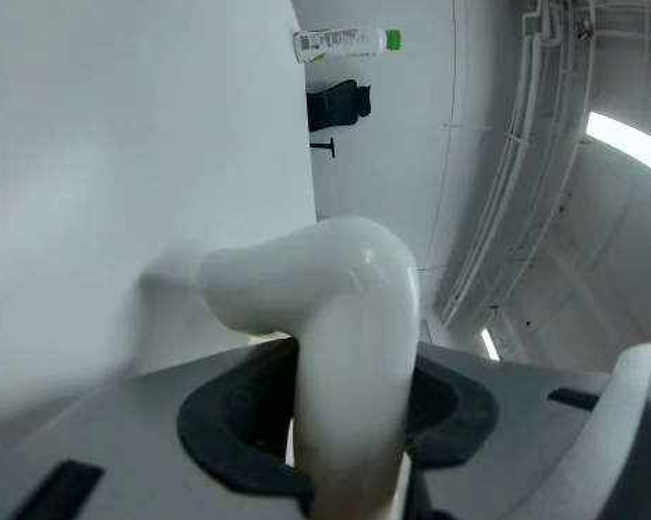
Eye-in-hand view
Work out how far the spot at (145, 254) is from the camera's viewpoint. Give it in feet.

0.3 ft.

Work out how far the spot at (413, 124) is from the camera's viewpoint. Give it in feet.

6.5 ft.

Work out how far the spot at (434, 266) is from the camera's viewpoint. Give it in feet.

12.0 ft.

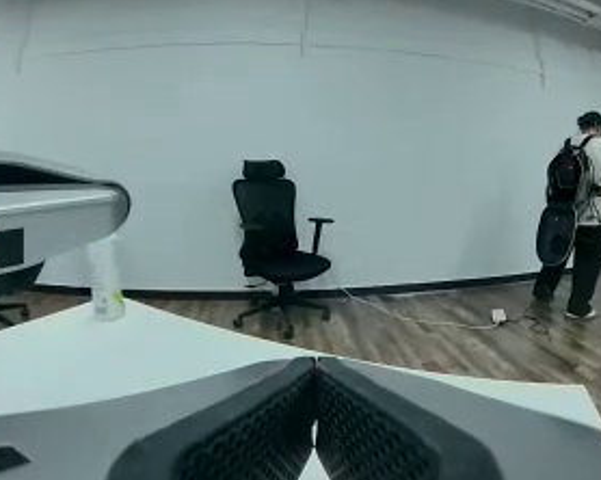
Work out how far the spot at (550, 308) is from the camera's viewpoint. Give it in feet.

7.6 ft.

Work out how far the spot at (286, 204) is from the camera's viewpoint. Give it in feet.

8.1 ft.

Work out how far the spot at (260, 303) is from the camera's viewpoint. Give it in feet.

8.6 ft.

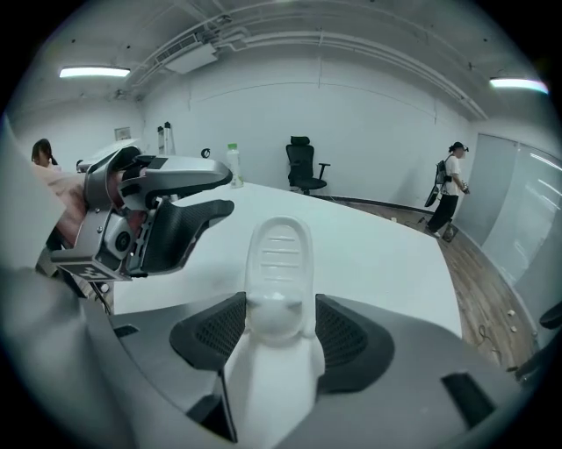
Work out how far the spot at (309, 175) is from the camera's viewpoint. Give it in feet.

7.2 ft.

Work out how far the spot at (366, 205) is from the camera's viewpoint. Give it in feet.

7.8 ft.

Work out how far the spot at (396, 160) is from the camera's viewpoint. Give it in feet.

6.2 ft.

